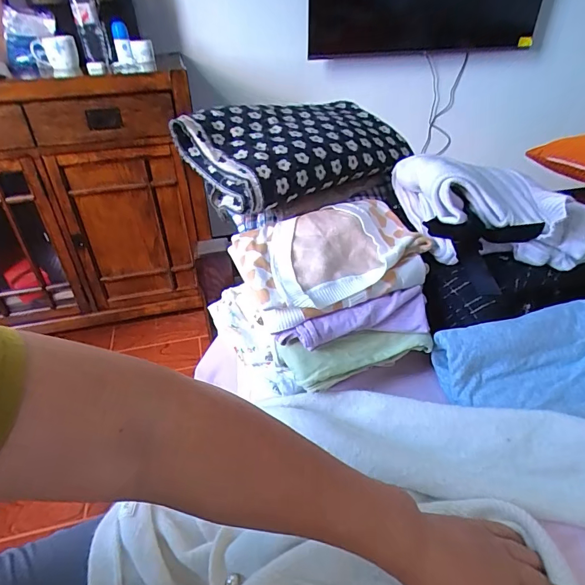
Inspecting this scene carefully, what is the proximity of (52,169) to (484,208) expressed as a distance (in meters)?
1.216

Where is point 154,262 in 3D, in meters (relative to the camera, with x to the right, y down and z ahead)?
(-0.480, -0.106, 1.449)

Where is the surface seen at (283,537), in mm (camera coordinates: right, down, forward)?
(-9, 233, 395)

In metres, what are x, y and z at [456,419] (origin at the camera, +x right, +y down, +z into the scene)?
(0.183, 0.141, 0.461)

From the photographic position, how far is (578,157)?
1.048 meters

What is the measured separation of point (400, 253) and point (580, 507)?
0.323m

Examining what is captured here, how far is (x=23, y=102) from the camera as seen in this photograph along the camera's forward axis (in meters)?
1.119

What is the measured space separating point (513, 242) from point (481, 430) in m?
0.238

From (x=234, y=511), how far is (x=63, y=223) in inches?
51.08

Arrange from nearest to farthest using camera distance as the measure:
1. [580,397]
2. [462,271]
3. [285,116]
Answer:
1. [580,397]
2. [462,271]
3. [285,116]

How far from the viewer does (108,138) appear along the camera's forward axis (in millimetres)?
1236

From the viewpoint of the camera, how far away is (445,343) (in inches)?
19.92

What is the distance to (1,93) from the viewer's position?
3.670ft

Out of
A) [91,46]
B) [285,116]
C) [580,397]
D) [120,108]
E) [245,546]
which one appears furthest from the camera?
[91,46]

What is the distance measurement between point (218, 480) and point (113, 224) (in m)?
1.267

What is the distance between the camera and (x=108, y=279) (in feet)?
4.754

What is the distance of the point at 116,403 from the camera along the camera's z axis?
0.785ft

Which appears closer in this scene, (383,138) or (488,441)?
(488,441)

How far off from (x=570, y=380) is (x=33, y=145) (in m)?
1.374

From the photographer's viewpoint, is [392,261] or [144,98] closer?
[392,261]

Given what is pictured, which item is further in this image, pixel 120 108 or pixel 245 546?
pixel 120 108

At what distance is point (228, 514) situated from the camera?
11.07 inches

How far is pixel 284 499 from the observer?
0.277m
